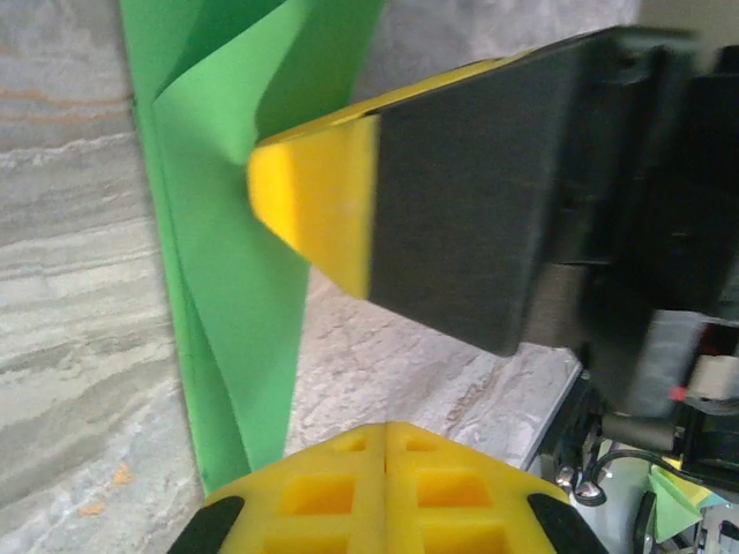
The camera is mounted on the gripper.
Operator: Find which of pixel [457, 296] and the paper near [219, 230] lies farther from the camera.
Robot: the paper near [219, 230]
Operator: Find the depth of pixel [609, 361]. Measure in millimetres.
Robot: 89 millimeters
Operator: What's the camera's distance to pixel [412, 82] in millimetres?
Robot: 158 millimeters
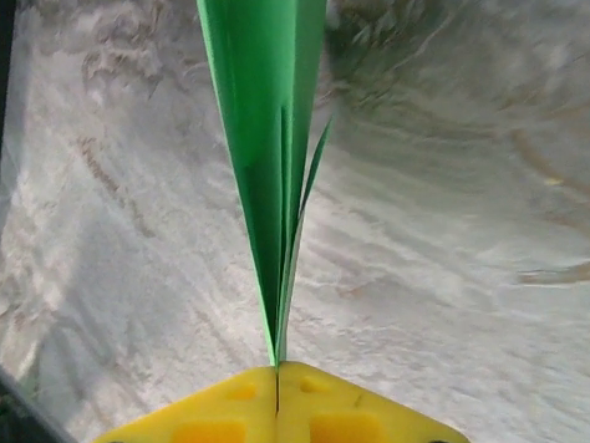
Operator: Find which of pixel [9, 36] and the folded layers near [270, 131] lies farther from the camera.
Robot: pixel [9, 36]
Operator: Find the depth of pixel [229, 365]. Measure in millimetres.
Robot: 255 millimeters
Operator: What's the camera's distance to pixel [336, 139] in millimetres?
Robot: 217 millimeters
